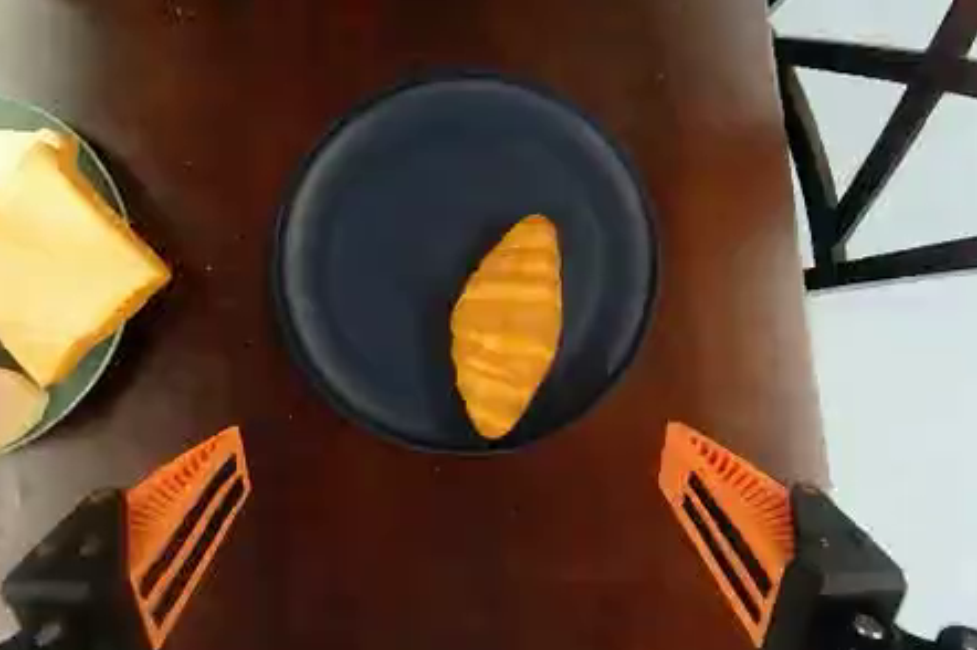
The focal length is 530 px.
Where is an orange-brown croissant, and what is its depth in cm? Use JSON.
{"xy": [509, 330], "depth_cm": 32.0}
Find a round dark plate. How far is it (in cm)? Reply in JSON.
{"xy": [352, 248], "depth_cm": 36.6}
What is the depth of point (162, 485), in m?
0.142
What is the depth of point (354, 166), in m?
0.363
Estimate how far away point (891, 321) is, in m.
1.071
